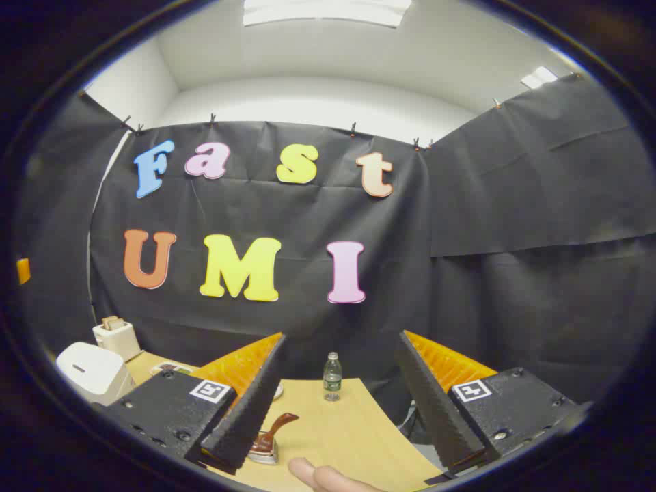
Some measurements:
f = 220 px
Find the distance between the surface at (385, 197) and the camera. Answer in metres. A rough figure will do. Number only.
1.00
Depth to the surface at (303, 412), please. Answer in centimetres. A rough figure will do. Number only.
49
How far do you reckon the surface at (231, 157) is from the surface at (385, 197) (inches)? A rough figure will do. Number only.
31
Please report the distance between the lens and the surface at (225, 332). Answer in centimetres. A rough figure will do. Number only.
80
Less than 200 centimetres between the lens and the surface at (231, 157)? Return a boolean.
true
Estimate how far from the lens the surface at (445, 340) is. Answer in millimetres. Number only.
805
